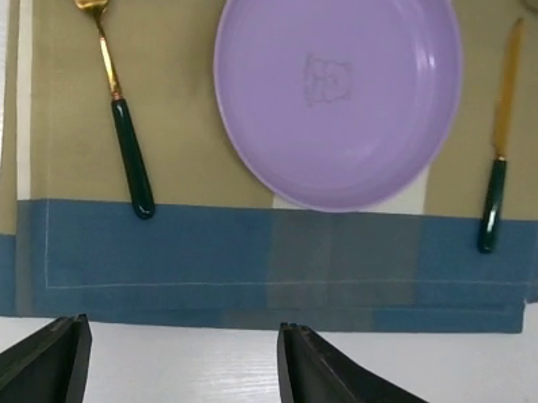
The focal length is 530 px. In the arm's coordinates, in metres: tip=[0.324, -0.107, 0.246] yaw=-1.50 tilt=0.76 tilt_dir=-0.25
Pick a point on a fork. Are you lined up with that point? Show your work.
Fork: at (114, 95)
Where the gripper would land if lowered straight down: (98, 240)
Error right in the picture ≈ 0.013 m
Error up in the picture ≈ 0.098 m
Picture right, in the arm's axes = (cos(yaw), sin(yaw)) = (cos(-1.50), sin(-1.50)) = (0.071, -0.997)
Picture up, in the arm's axes = (-sin(yaw), cos(yaw)) = (0.997, 0.071)
Move = error right × picture right + error up × picture up = 0.013 × (0.071, -0.997) + 0.098 × (0.997, 0.071) = (0.099, -0.006) m
Goal = tip + move = (0.324, -0.107) + (0.099, -0.006) = (0.423, -0.113) m
Distance to move = √(0.099² + (-0.006)²) = 0.099 m
Lined up (within 0.02 m)? 0.099 ≥ 0.02, so no
